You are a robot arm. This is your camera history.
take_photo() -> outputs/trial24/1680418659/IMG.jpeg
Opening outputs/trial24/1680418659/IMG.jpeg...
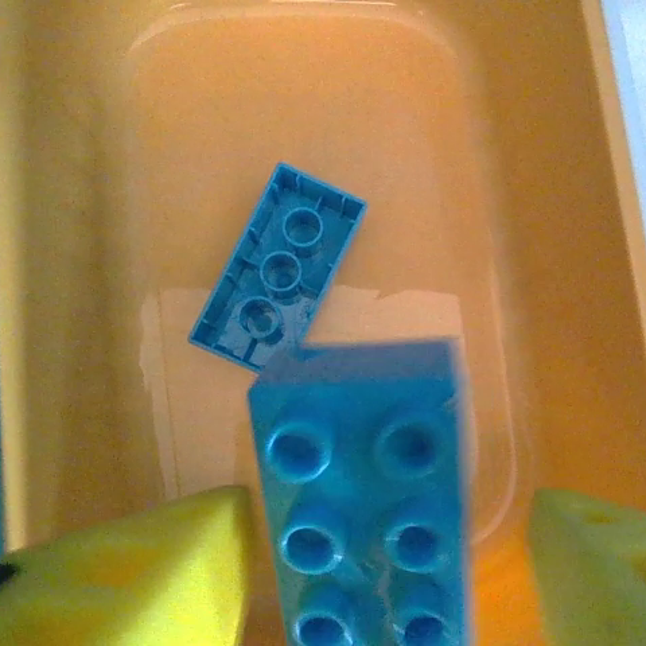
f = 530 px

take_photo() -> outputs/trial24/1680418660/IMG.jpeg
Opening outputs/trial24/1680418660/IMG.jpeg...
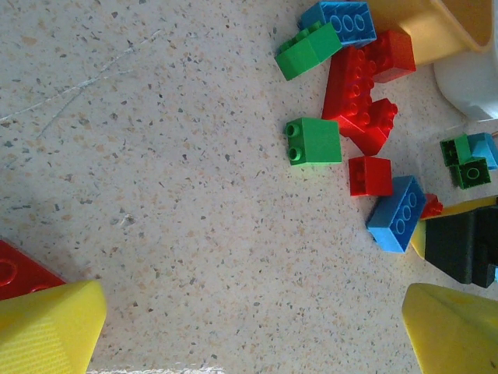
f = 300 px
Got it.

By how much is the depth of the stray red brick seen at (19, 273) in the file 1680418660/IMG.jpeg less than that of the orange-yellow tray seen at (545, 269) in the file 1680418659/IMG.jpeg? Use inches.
2.8 in

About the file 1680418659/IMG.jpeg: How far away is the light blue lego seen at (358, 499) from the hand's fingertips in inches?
0.6 in

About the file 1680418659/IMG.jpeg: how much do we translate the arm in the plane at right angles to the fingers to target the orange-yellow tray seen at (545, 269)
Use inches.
right: 2.1 in; up: 0.2 in

